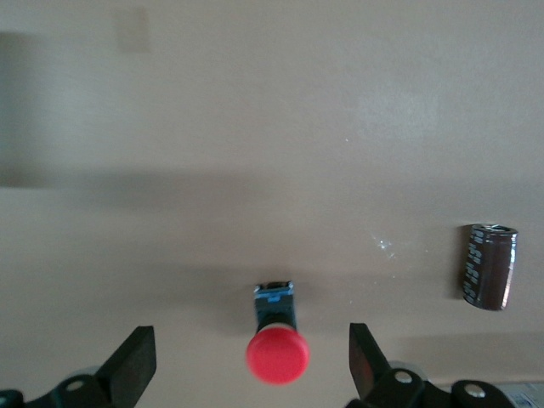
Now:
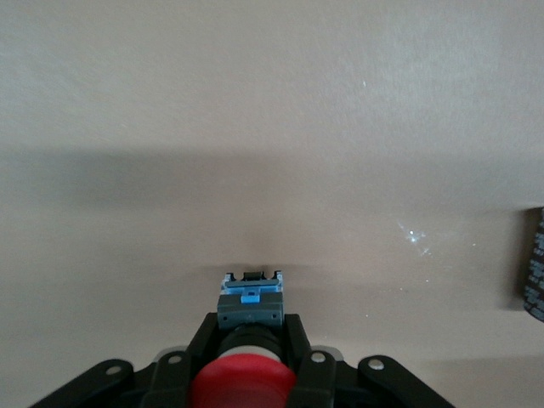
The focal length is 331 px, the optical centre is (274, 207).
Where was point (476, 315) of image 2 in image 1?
[430, 303]
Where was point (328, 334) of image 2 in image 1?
[322, 316]
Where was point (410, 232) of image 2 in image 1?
[381, 241]
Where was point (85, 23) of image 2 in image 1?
[158, 99]
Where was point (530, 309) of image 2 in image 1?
[466, 297]
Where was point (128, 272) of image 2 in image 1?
[178, 269]
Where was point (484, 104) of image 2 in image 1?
[429, 153]
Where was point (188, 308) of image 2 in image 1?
[220, 296]
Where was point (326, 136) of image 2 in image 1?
[321, 174]
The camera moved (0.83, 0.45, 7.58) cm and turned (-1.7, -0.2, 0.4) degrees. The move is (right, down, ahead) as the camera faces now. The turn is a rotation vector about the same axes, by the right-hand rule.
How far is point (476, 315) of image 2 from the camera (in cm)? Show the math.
Match in image 1: (430, 303)
Lens distortion: small
Corrected for the turn = (430, 303) rotated by (1.7, 0.2, -0.4) degrees = (431, 292)
Disparity in x = 431 − 476 = -45 px
Pixels from centre = 431 − 274 = 157 px
Depth = (focal length × move right − pixels from centre × move ahead) / disparity = (331 × 0.83 − 157 × 7.58) / (-45) = (274.73 − 1190.06) / (-45) = -915.33 / (-45) = 20.3 cm
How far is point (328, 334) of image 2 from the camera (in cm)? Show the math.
Match in image 1: (322, 316)
Lens distortion: small
Corrected for the turn = (322, 316) rotated by (1.7, 0.2, -0.4) degrees = (323, 305)
Disparity in y = 305 − 334 = -29 px
Pixels from centre = 305 − 207 = 98 px
Depth = (focal length × move down − pixels from centre × move ahead) / disparity = (331 × 0.45 − 98 × 7.58) / (-29) = (148.95 − 742.84) / (-29) = -593.89 / (-29) = 20.5 cm
